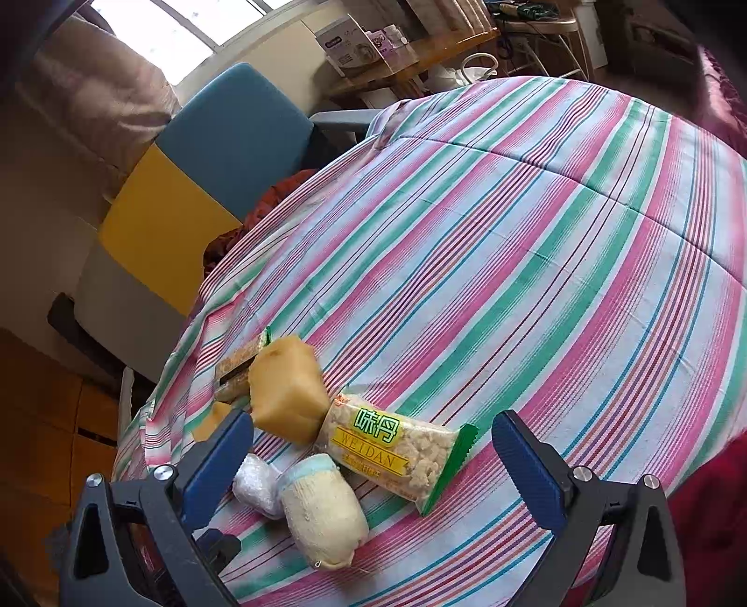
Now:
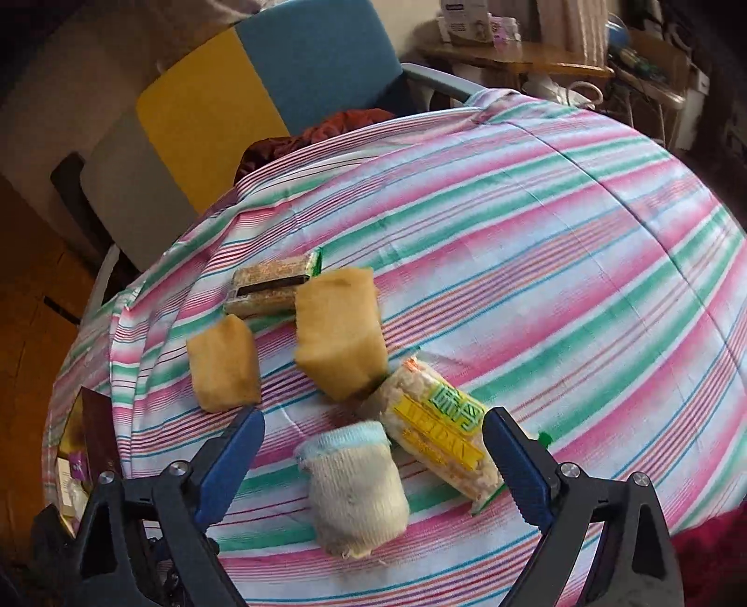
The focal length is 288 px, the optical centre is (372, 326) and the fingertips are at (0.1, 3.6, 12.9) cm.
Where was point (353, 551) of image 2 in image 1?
[324, 561]
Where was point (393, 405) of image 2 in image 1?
[331, 437]
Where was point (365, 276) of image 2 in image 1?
[290, 341]
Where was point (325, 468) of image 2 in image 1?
[288, 497]
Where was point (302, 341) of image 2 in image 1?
[255, 407]
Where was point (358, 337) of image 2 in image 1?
[287, 393]
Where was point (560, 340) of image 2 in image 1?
[473, 329]
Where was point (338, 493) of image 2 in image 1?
[298, 514]
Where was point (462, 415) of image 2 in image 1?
[381, 430]
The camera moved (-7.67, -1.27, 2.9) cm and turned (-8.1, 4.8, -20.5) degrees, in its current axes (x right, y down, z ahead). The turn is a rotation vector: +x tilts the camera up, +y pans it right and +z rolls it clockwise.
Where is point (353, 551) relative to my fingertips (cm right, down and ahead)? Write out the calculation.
Same point in image 1: (324, 561)
Lens distortion: too large to triangulate
Estimated depth ≈ 11.6 cm
Right of the camera ≈ -1.0 cm
Down from the camera ≈ 11.8 cm
Offset = (right, down, depth) - fingertips = (-1.0, 11.8, 11.6) - (0.1, 3.6, 12.9) = (-1.1, 8.2, -1.3) cm
Between the fingers? no
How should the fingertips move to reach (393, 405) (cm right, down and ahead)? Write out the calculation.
Same point in image 1: (331, 437)
Lens distortion: small
Corrected for the turn = (331, 437) rotated by (8.1, -4.8, 20.5) degrees = (280, 370)
Parallax in x = 280 - 393 = -113 px
Pixels from centre = 280 - 372 = -92 px
Depth = (focal length · move right - pixels from centre · move ahead) / parallax = (288 · (-7.67) - (-92) · 2.9) / (-113) = (-2208.96 - (-266.8)) / (-113) = -1942.16 / (-113) = 17.2 cm
Right of the camera ≈ 1.3 cm
Down from the camera ≈ 4.9 cm
Offset = (right, down, depth) - fingertips = (1.3, 4.9, 17.2) - (0.1, 3.6, 12.9) = (1.2, 1.3, 4.3) cm
Between the fingers? no
